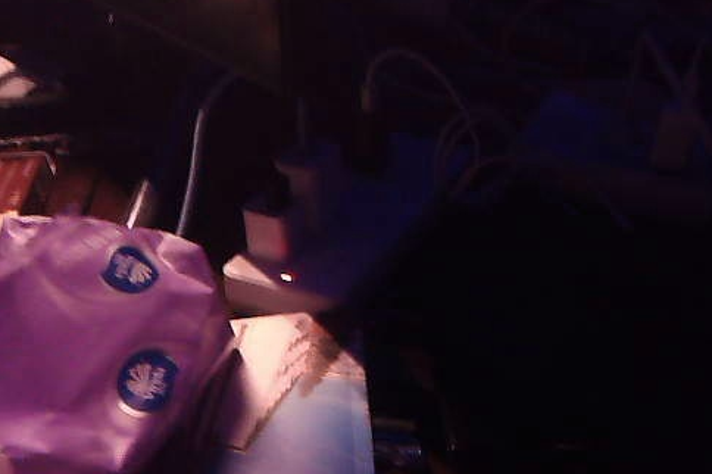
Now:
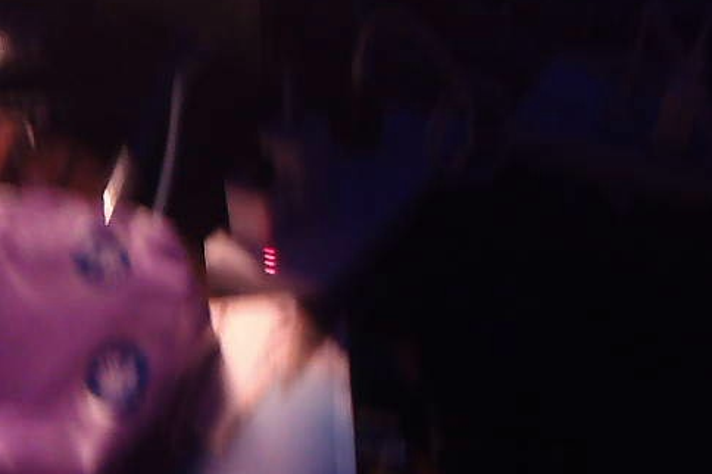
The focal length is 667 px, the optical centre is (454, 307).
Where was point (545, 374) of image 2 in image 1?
[555, 380]
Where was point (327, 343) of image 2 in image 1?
[344, 355]
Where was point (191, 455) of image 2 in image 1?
[215, 460]
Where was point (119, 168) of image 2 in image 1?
[142, 195]
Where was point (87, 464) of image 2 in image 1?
[118, 460]
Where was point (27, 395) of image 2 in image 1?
[62, 397]
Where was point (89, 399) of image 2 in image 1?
[119, 403]
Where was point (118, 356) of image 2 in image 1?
[146, 364]
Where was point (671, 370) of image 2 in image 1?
[679, 374]
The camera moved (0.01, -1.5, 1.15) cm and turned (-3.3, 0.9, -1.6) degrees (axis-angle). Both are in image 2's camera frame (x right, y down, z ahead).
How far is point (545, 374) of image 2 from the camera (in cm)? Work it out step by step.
Same point in image 1: (555, 380)
Lens distortion: small
With the camera's turn undone = (555, 380) rotated by (3.3, -0.9, 1.6) degrees = (542, 344)
Disparity in y = 344 - 374 = -30 px
Pixels from centre = 344 - 307 = 37 px
Depth = (focal length * move down - pixels from centre * move ahead) / disparity = (667 * (-1.5) - 37 * 1.15) / (-30) = (-1000.5 - 42.55) / (-30) = -1043.05 / (-30) = 34.8 cm
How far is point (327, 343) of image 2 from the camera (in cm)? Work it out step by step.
Same point in image 1: (344, 355)
Lens distortion: small
With the camera's turn undone = (344, 355) rotated by (3.3, -0.9, 1.6) degrees = (333, 313)
Disparity in y = 313 - 343 = -30 px
Pixels from centre = 313 - 307 = 6 px
Depth = (focal length * move down - pixels from centre * move ahead) / disparity = (667 * (-1.5) - 6 * 1.15) / (-30) = (-1000.5 - 6.9) / (-30) = -1007.4 / (-30) = 33.6 cm
